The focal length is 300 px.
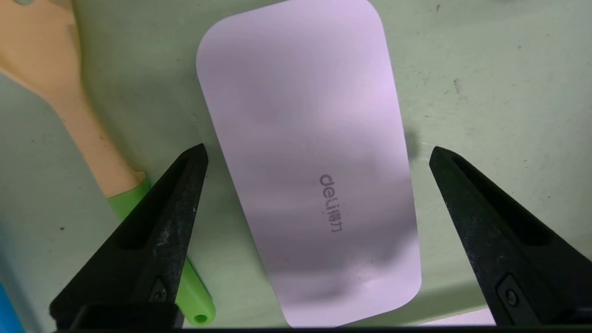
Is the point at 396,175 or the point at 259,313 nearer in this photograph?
the point at 396,175

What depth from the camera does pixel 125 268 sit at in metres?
0.068

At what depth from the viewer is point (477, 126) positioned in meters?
0.135

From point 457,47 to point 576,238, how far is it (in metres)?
0.130

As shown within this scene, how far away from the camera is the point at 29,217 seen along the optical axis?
5.06 inches

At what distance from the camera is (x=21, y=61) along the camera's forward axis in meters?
0.101

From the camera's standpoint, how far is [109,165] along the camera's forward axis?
4.43 inches

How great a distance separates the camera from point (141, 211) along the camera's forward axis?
84 millimetres

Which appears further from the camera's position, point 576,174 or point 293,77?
point 576,174

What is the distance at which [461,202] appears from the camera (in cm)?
9.8

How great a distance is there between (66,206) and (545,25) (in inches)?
8.59

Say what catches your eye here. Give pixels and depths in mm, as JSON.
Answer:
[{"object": "yellow fork", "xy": [69, 111], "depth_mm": 106}, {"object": "white oblong case", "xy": [310, 157], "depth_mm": 102}]

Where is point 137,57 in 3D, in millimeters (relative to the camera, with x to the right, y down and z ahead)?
(-59, -41, 113)

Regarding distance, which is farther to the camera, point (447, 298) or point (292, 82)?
point (447, 298)

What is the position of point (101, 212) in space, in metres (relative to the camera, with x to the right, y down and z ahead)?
(-0.085, 0.021, 0.131)

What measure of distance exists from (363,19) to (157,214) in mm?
86

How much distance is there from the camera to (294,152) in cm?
10.1

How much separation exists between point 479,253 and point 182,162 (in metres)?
0.100
